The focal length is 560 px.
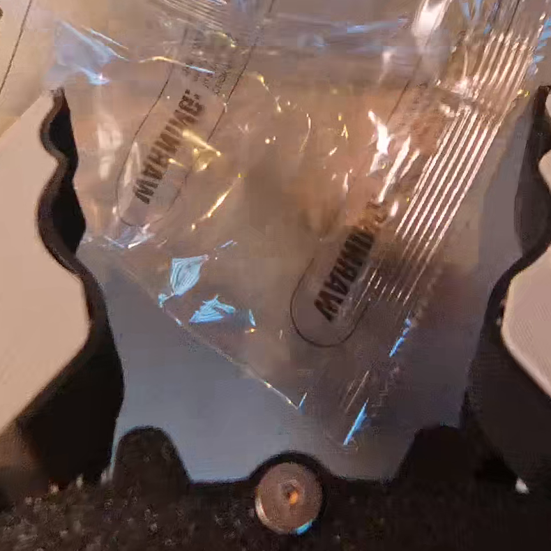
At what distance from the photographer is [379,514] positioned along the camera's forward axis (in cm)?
5.7

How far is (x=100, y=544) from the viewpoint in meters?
0.057

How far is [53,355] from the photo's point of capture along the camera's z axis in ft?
0.245

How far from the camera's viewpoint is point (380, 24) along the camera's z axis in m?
0.146

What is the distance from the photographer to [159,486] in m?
0.063

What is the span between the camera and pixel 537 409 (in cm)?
7.0

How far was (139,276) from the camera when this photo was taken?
17.6 cm
